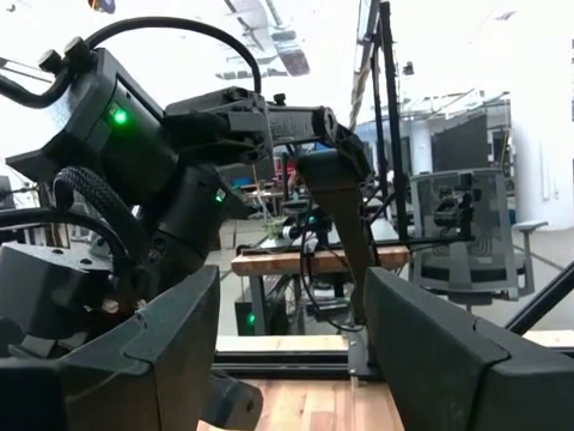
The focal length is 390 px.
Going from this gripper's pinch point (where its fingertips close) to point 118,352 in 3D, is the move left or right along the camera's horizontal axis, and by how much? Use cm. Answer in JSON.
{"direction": "left", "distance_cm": 3.0}

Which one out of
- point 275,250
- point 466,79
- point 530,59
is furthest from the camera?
point 466,79

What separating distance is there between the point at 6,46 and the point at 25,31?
9.94 inches

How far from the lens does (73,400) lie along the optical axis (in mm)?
35

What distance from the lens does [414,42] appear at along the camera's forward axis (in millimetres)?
4683

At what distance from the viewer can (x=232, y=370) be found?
698mm

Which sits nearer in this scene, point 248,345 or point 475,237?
point 248,345

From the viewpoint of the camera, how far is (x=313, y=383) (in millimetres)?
653

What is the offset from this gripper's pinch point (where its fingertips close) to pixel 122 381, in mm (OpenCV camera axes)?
(-24, 0, -64)

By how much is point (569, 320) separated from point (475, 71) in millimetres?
3179

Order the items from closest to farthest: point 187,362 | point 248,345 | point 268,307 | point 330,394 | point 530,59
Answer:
point 187,362 < point 330,394 < point 248,345 < point 268,307 < point 530,59

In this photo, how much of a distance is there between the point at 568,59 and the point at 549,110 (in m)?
0.53

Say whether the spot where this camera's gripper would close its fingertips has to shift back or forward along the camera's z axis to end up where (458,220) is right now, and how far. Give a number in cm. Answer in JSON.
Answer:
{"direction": "forward", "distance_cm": 159.9}

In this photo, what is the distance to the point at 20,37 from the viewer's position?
12.269ft

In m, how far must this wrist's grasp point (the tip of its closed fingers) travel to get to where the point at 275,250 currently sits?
1.70

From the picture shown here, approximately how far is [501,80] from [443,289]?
366.8 centimetres

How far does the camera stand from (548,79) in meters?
4.10

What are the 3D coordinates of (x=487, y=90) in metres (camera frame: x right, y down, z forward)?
(2.363, -1.479, 4.709)

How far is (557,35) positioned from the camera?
13.318 feet

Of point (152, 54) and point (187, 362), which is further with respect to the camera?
point (152, 54)

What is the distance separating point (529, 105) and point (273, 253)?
3.76m

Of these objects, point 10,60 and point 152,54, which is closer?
point 10,60

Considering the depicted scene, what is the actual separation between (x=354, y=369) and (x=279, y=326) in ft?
5.08

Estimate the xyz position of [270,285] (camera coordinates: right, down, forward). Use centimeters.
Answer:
(-9.0, 37.7, 208.3)

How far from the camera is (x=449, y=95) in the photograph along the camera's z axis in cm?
482.5

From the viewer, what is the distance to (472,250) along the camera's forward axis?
75.39 inches

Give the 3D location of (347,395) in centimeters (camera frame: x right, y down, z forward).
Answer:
(9.4, 28.4, 61.3)
